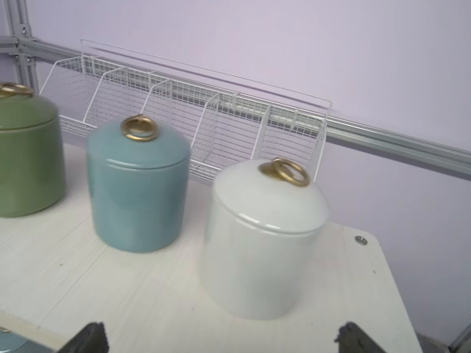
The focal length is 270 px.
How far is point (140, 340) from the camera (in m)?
0.163
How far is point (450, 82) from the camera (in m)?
0.427
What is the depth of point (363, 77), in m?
0.459
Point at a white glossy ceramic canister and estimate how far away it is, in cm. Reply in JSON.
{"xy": [268, 216], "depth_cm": 14.8}
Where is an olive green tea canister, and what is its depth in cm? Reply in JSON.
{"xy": [0, 126], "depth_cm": 18.6}
